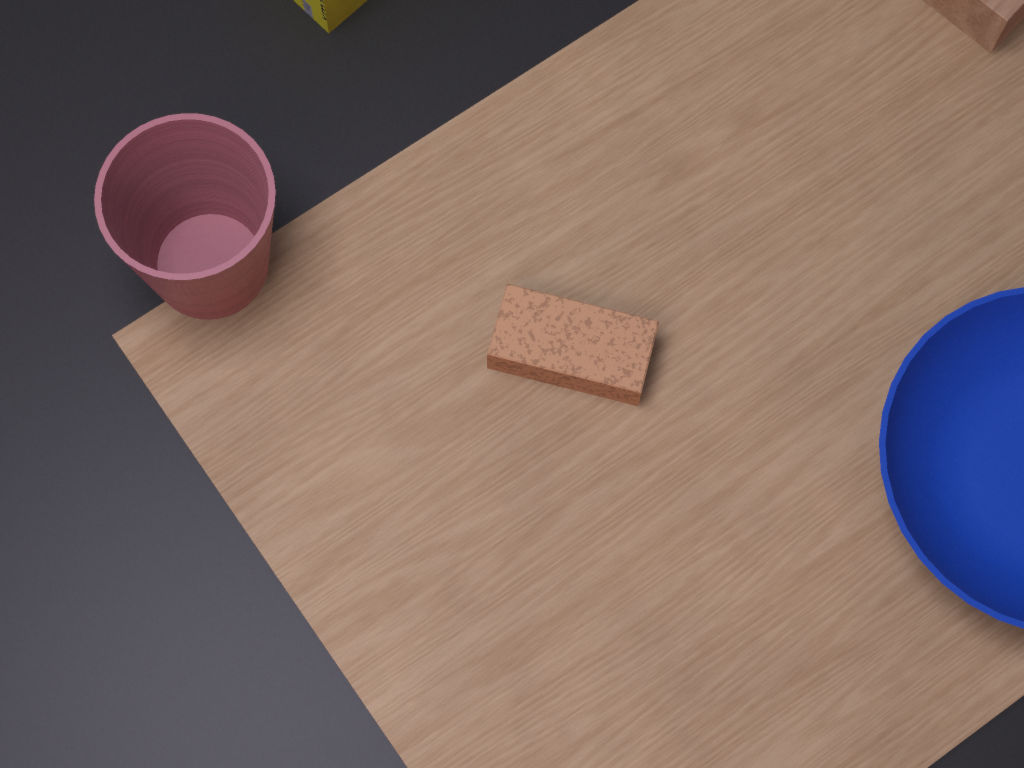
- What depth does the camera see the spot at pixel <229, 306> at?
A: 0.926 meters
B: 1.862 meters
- A
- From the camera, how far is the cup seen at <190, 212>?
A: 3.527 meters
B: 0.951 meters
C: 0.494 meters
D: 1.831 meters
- B
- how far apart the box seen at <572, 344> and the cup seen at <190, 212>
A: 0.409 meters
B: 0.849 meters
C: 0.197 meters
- C
